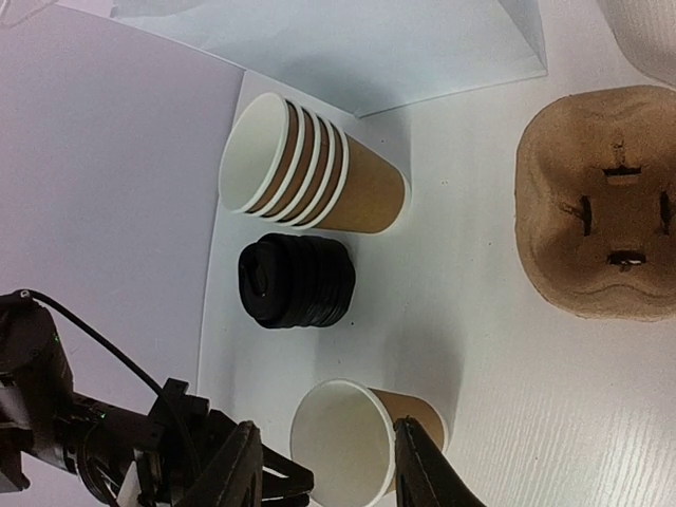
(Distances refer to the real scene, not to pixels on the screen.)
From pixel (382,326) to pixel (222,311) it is 32.8cm.
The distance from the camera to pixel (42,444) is 15.5cm.
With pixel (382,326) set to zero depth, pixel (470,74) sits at -6.3cm.
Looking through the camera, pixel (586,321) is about 18.5cm away.
